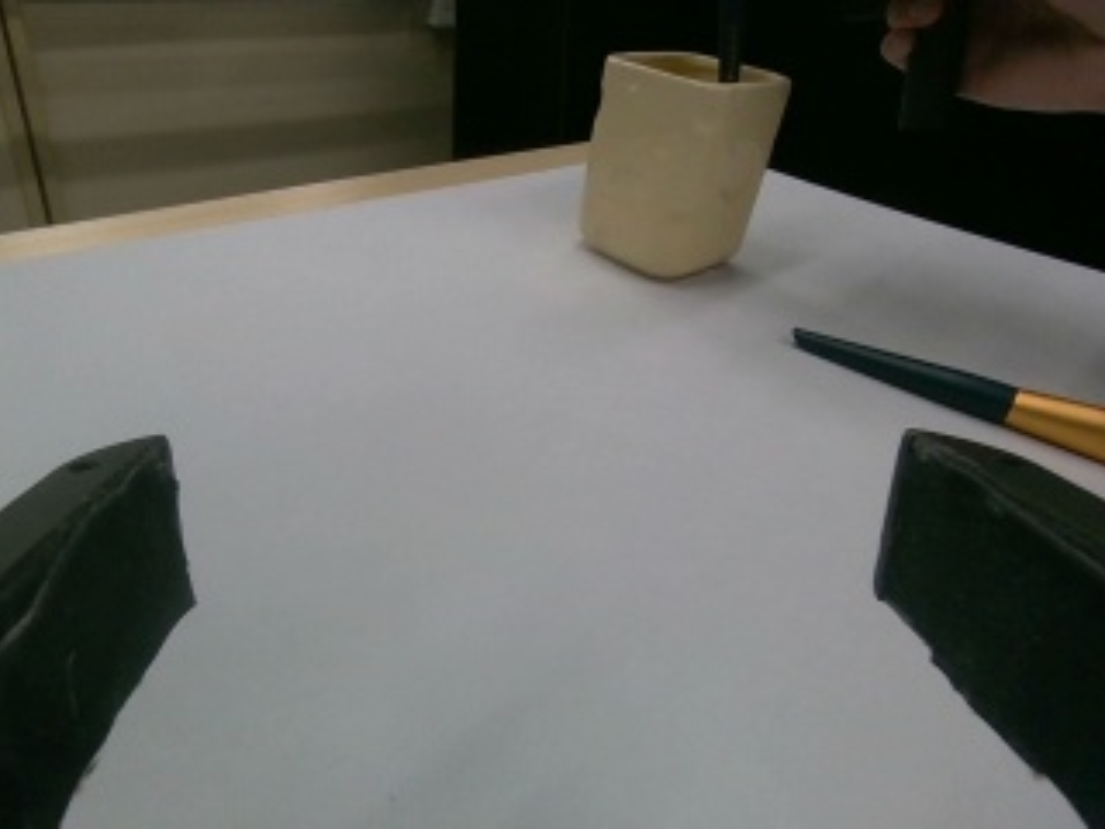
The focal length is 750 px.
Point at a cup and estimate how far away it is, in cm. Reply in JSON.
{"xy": [681, 143], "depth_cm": 38.8}
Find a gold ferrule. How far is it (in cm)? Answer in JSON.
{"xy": [1103, 433], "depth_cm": 31.2}
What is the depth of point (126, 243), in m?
0.41
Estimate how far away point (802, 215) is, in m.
0.56
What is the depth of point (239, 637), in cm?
20.8
